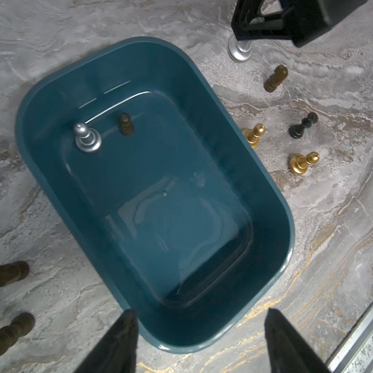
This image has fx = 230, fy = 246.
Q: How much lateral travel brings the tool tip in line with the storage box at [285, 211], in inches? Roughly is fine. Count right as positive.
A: +3
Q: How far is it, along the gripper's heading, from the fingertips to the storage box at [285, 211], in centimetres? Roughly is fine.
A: 12
